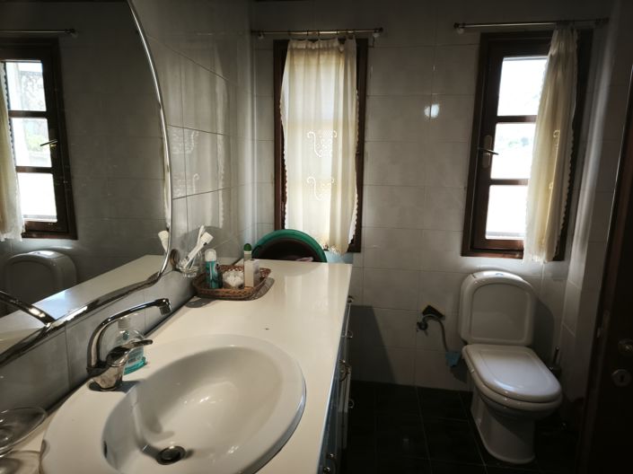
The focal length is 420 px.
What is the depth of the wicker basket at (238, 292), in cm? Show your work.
Opposite edges: (191, 282), (267, 282)
True span ≈ 33.4 cm
Span in the image = 267 - 191 = 76 px
Depth = focal length * true span / span in the image = 420 * 33.4 / 76 = 184.6 cm
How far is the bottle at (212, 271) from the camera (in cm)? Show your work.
Opposite edges: (209, 248), (214, 288)
True span ≈ 17.5 cm
Span in the image = sqrt((214 - 209)^2 + (288 - 248)^2) = 40 px
Depth = focal length * true span / span in the image = 420 * 17.5 / 40 = 183.8 cm
